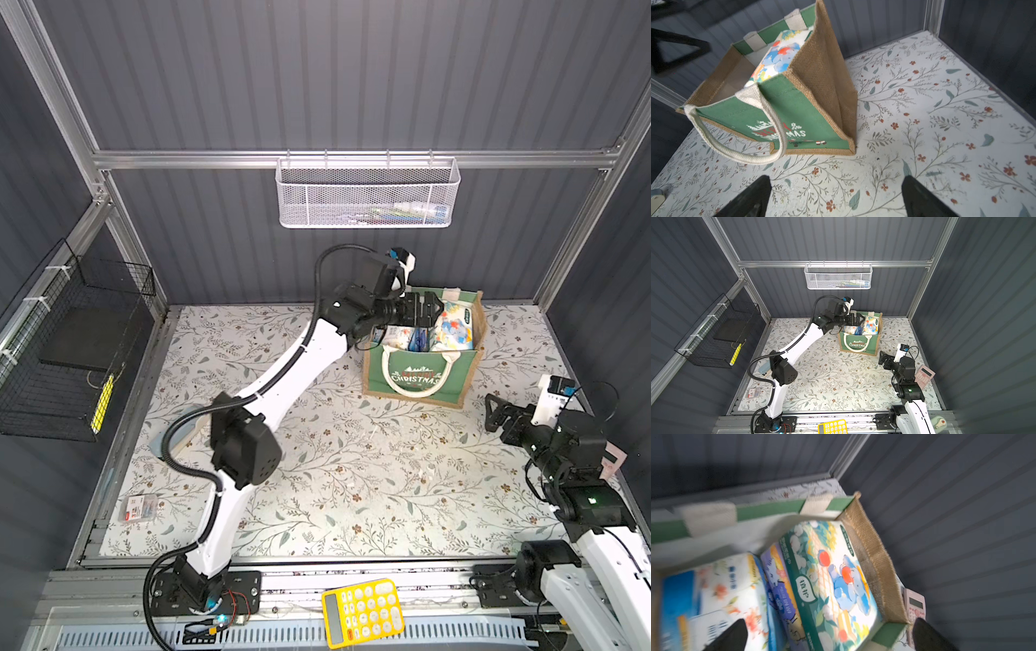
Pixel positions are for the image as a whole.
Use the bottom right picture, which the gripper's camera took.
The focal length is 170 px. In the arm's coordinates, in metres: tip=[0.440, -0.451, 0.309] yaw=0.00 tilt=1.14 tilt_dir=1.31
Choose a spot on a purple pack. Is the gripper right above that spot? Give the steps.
Purple pack: pixel (777, 589)
Spot straight below the gripper: (777, 640)
Offset right in the image ~ -0.005 m
Offset up in the image ~ 0.053 m
Image right, in the arm's axes = (cos(yaw), sin(yaw)) = (cos(0.00), sin(0.00)) = (1.000, 0.000)
Image up, in the arm's axes = (-sin(yaw), cos(yaw)) = (0.000, 1.000)
Move = offset right * image right + offset up * image up = -0.005 * (1.000, 0.000) + 0.053 * (0.000, 1.000) = (-0.005, 0.053) m
Target = tip + move = (0.440, -0.451) + (-0.005, 0.053) = (0.435, -0.398) m
Length of the move = sqrt((-0.005)**2 + 0.053**2) = 0.053 m
Lined up (within 0.02 m)? 0.053 >= 0.02, so no
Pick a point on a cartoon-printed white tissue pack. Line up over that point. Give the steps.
Cartoon-printed white tissue pack: pixel (835, 589)
Spot straight below the gripper: (777, 640)
Offset right in the image ~ 0.049 m
Offset up in the image ~ 0.045 m
Image right, in the arm's axes = (cos(yaw), sin(yaw)) = (cos(0.00), sin(0.00)) = (1.000, 0.000)
Image up, in the arm's axes = (-sin(yaw), cos(yaw)) = (0.000, 1.000)
Move = offset right * image right + offset up * image up = 0.049 * (1.000, 0.000) + 0.045 * (0.000, 1.000) = (0.049, 0.045) m
Target = tip + move = (0.440, -0.451) + (0.049, 0.045) = (0.489, -0.406) m
Length of the move = sqrt(0.049**2 + 0.045**2) = 0.067 m
Lined up before the move (within 0.02 m)? 0.067 >= 0.02, so no
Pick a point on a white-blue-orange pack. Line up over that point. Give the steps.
White-blue-orange pack: pixel (711, 594)
Spot straight below the gripper: (777, 640)
Offset right in the image ~ -0.072 m
Offset up in the image ~ 0.034 m
Image right, in the arm's axes = (cos(yaw), sin(yaw)) = (cos(0.00), sin(0.00)) = (1.000, 0.000)
Image up, in the arm's axes = (-sin(yaw), cos(yaw)) = (0.000, 1.000)
Move = offset right * image right + offset up * image up = -0.072 * (1.000, 0.000) + 0.034 * (0.000, 1.000) = (-0.072, 0.034) m
Target = tip + move = (0.440, -0.451) + (-0.072, 0.034) = (0.368, -0.417) m
Length of the move = sqrt((-0.072)**2 + 0.034**2) = 0.080 m
Lined up before the move (within 0.02 m)? 0.080 >= 0.02, so no
